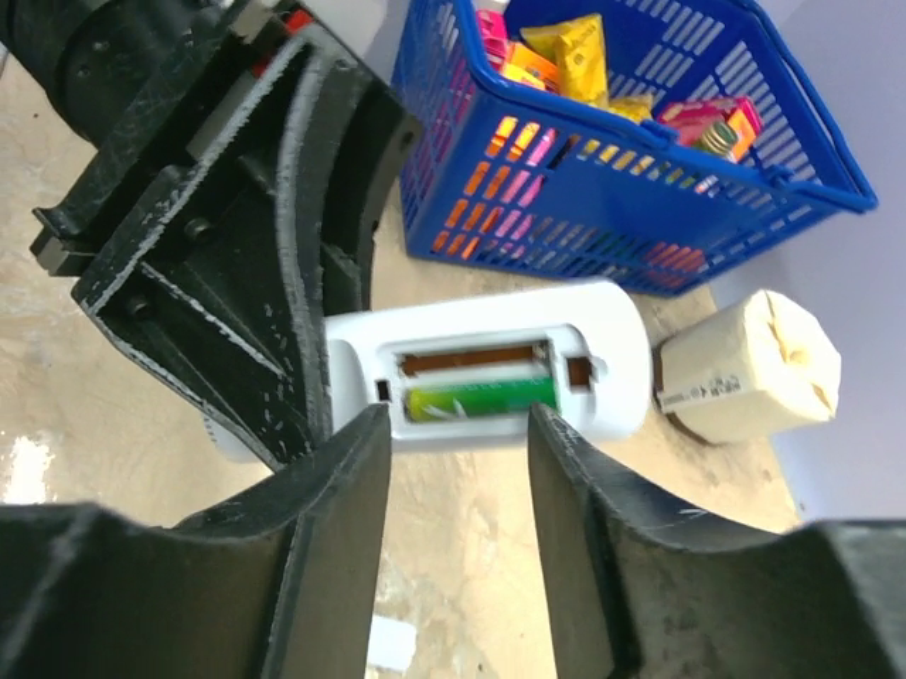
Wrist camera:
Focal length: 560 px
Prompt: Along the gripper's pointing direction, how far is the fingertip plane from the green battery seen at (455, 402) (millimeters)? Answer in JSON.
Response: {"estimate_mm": 6}

